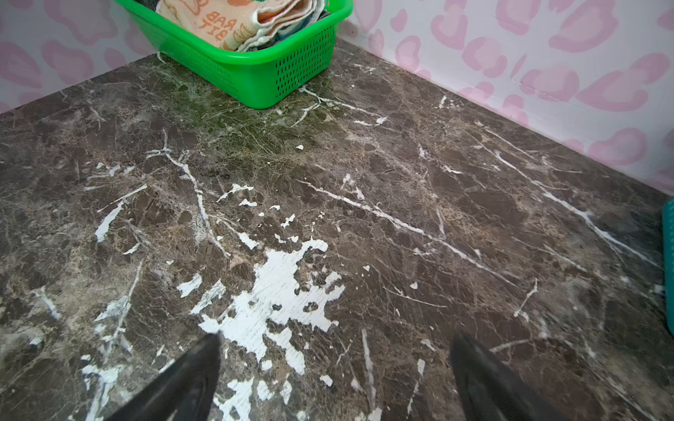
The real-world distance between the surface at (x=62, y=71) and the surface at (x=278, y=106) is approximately 39.7 cm.
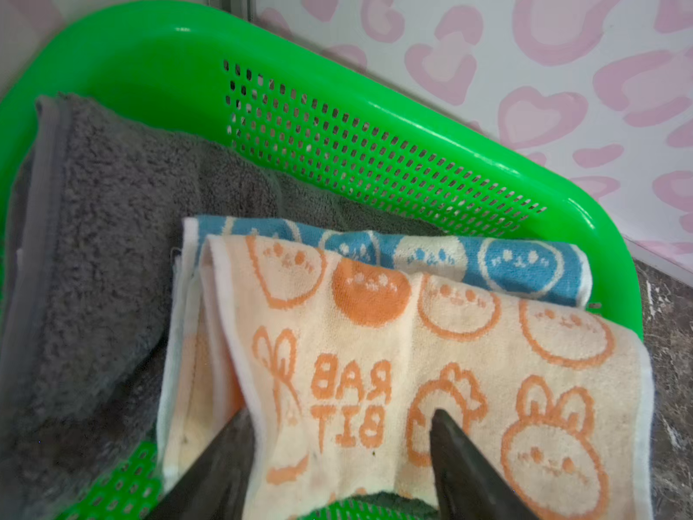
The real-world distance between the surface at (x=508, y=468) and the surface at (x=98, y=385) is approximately 20.2 cm.
